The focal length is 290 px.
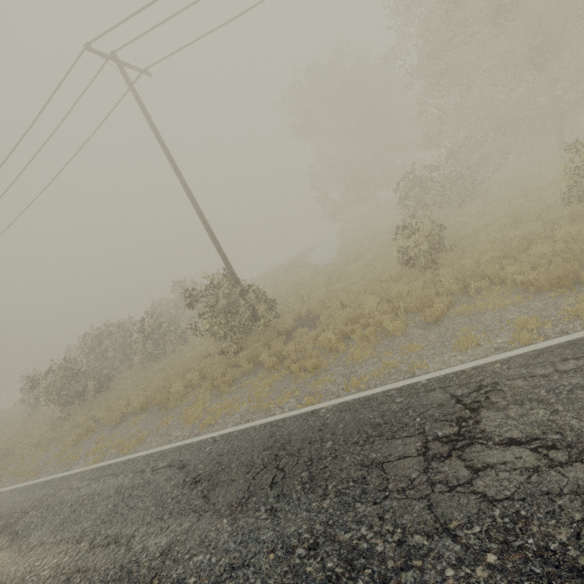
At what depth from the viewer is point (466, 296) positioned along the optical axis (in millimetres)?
8156

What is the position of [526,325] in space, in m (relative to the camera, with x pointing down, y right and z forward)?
(0.67, 4.73, 5.88)

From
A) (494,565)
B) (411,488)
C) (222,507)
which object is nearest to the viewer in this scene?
(494,565)

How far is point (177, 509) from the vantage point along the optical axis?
557 centimetres

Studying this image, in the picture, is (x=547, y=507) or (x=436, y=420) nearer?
(x=547, y=507)

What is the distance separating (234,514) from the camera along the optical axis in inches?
191

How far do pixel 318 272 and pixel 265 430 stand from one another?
1469 cm

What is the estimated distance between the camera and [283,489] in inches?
191

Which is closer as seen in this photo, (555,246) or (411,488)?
(411,488)

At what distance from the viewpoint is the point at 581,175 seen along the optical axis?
8422 millimetres

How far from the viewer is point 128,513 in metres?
6.15

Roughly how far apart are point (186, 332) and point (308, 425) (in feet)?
51.6

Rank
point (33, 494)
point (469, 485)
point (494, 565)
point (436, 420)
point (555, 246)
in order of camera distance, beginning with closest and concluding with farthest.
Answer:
point (494, 565), point (469, 485), point (436, 420), point (555, 246), point (33, 494)

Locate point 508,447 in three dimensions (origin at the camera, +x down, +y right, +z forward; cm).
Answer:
(203, 282, 380)

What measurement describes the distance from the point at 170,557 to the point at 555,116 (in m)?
24.0

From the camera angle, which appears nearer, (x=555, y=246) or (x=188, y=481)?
(x=188, y=481)

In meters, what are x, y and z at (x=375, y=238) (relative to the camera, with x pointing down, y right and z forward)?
(-3.60, 5.63, 19.70)

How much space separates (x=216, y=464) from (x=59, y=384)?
46.5 ft

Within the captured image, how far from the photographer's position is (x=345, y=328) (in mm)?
8945

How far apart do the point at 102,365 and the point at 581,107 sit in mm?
33853

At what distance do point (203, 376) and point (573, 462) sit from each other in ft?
37.3
